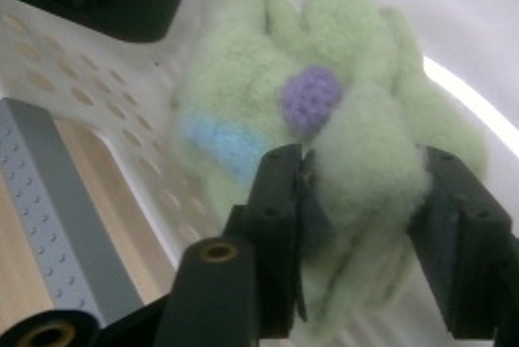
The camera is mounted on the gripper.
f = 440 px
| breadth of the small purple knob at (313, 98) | 14 millimetres |
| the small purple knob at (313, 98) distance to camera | 96 millimetres |
